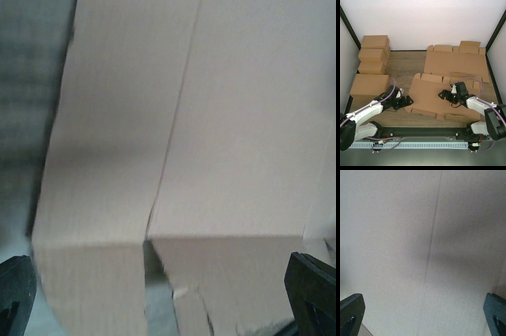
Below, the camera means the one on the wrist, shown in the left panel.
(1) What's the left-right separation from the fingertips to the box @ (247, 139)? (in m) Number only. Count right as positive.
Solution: +0.060
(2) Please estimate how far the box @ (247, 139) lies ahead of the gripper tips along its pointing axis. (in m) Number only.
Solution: 0.106
